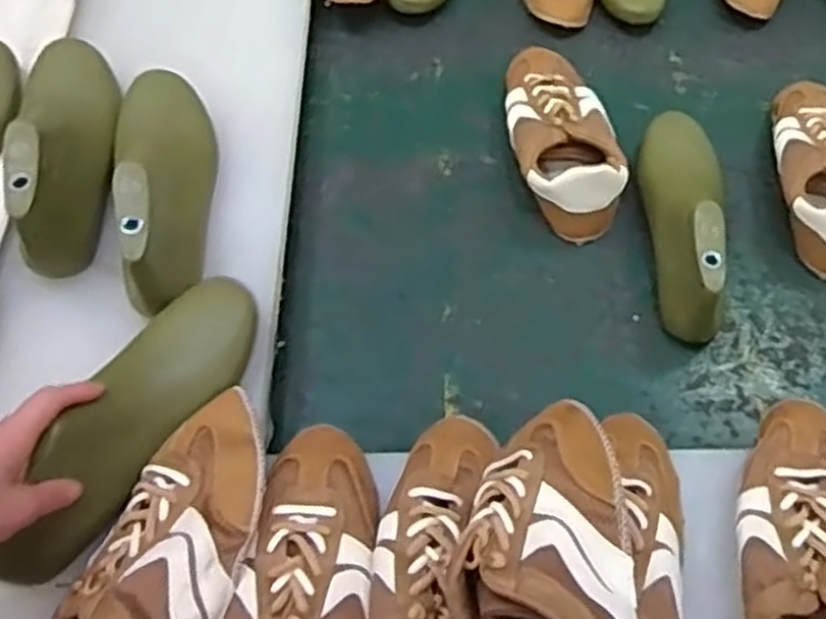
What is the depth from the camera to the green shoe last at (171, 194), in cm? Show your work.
Edges: (166, 70), (151, 318)
Real span across the view ≈ 20.6 cm
Span in the image = √((166 − 151)² + (318 − 70)²) = 248 px
Focal length ≈ 780 px
Distance from the camera = focal length × real span / span in the image = 780 × 20.6 / 248 = 64.8 cm
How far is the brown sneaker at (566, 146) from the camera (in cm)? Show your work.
Edges: (519, 52), (603, 234)
Real span across the view ≈ 20.2 cm
Span in the image = √((603 − 519)² + (234 − 52)²) = 200 px
Distance from the camera = focal length × real span / span in the image = 780 × 20.2 / 200 = 78.8 cm
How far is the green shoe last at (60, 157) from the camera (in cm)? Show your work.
Edges: (74, 38), (42, 276)
Real span across the view ≈ 20.8 cm
Span in the image = √((74 − 42)² + (276 − 38)²) = 240 px
Distance from the camera = focal length × real span / span in the image = 780 × 20.8 / 240 = 67.6 cm
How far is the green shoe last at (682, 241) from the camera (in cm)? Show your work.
Edges: (667, 111), (704, 345)
Real span across the view ≈ 22.0 cm
Span in the image = √((704 − 667)² + (345 − 111)²) = 237 px
Distance from the camera = focal length × real span / span in the image = 780 × 22.0 / 237 = 72.4 cm
